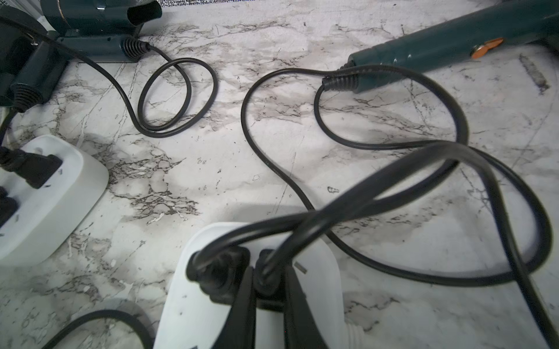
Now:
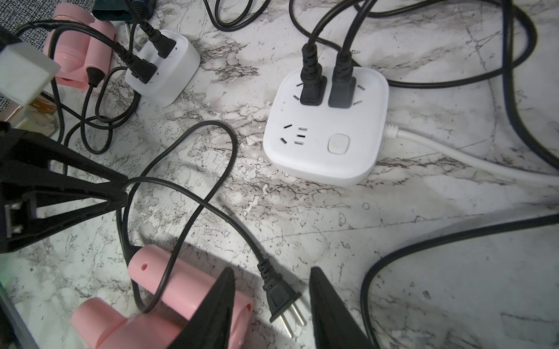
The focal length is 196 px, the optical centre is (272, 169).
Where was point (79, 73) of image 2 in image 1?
out of view
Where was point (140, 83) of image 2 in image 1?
out of view
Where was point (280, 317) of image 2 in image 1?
out of view
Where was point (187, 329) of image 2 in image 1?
on the gripper
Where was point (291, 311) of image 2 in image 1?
out of view
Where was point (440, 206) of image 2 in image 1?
out of view
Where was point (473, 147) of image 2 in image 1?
out of view
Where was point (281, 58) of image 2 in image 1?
[231, 188]
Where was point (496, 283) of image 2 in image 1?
out of view
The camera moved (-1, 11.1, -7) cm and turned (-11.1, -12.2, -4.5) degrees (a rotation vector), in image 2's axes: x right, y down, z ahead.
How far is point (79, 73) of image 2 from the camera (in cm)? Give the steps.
Match in image 1: out of view, so can't triangulate
Depth by eye: about 36.4 cm
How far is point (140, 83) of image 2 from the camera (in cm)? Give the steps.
Match in image 1: out of view, so can't triangulate
Depth by eye: about 27.6 cm
